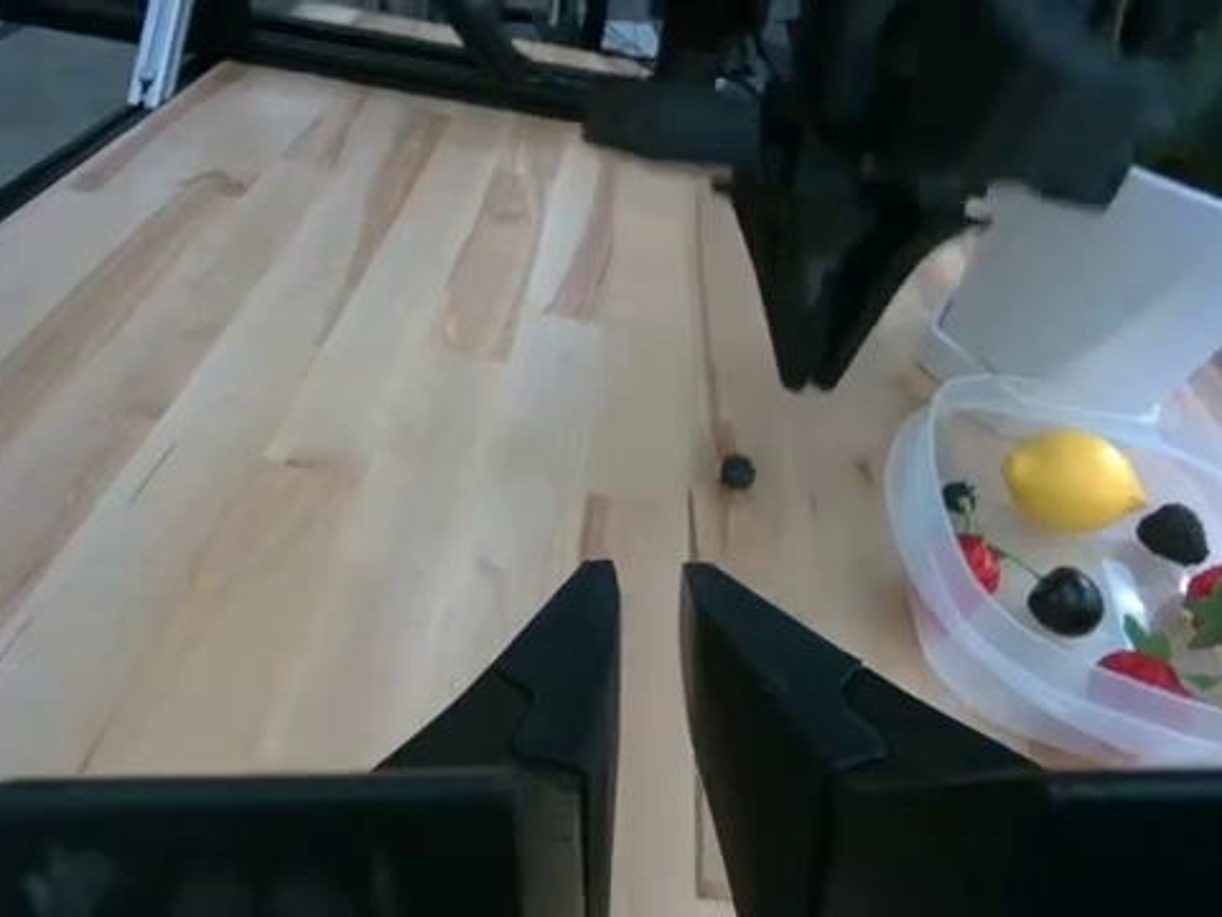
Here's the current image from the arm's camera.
In a selfie-style mirrored version of this photo, is the produce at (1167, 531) on the left side? Format: JSON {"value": "yes"}
If an object at the centre and the dark berry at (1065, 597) were listed from left to right, would the dark berry be listed before or after the centre object? Format: JSON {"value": "after"}
